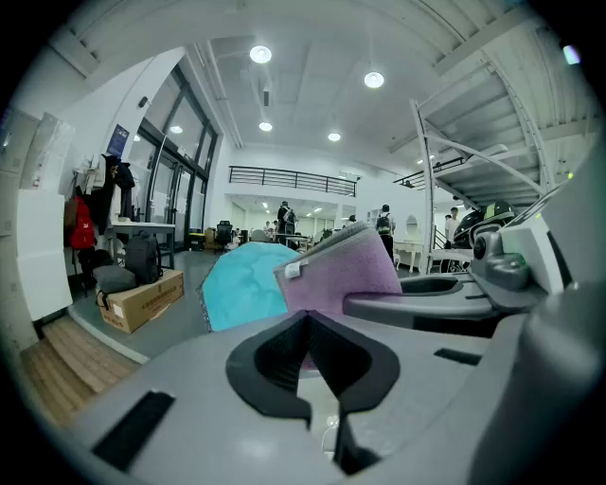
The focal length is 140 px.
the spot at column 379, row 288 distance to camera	10.2 cm
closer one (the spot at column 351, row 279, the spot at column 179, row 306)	The spot at column 351, row 279
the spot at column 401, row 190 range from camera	404.9 cm
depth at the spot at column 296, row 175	617.1 cm
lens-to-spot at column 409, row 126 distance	434.7 cm
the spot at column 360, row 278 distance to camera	10.7 cm
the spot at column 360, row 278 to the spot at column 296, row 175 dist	675.4 cm
